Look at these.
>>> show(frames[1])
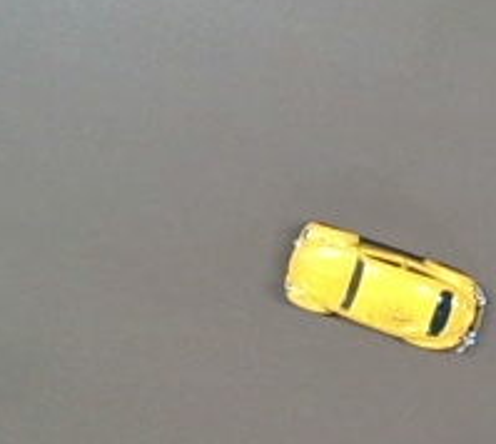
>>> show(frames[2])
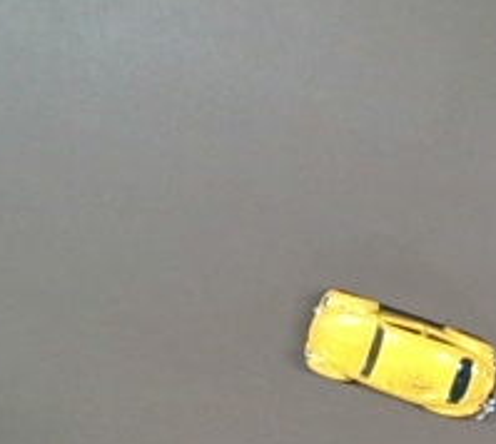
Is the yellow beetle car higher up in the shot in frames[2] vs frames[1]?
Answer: no
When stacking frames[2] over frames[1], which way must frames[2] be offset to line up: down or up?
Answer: up
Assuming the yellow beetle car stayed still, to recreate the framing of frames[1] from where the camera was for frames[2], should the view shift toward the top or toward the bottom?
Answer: toward the bottom
